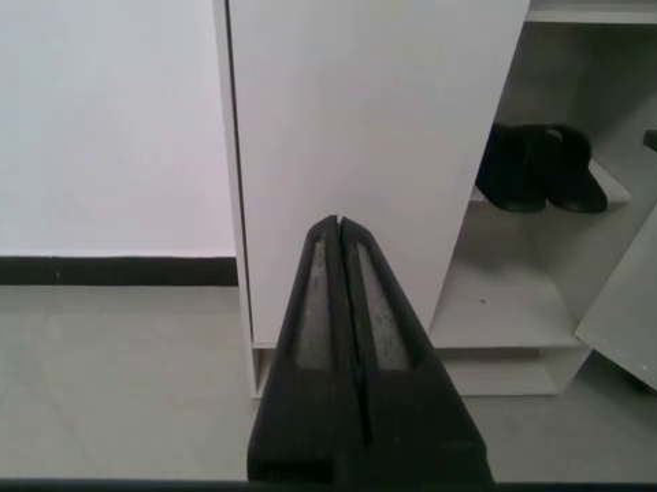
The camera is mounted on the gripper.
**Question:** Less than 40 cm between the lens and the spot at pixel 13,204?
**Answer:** No

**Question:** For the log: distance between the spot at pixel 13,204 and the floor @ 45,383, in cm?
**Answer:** About 28.6 cm

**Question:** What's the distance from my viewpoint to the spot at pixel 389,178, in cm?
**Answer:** About 42.2 cm

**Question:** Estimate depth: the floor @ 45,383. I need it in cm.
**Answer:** About 64.0 cm

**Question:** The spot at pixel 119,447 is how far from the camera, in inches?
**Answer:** About 23.1 in

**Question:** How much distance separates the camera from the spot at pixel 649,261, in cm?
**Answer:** About 51.8 cm

